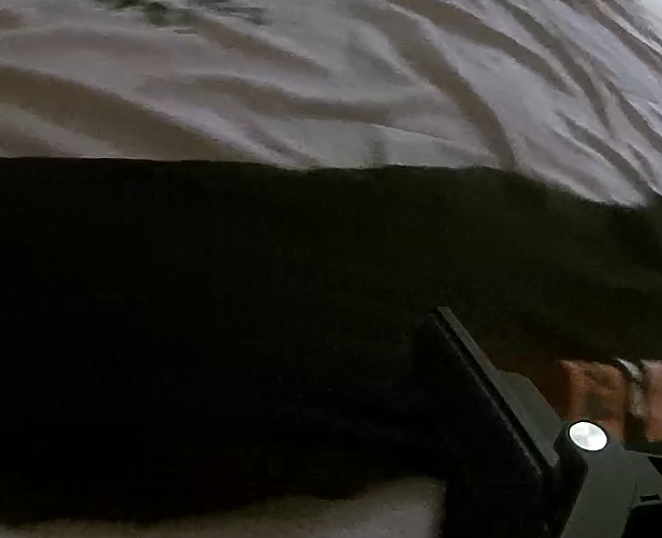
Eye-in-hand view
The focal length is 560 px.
How far back from the lens is the point at <39, 192> (cm)? Number only.
17.9
Camera distance of the point at <537, 258> (cm)? Number only.
27.8
How far is the point at <354, 145> from the point at <108, 73> (cm)? Number only.
12.0
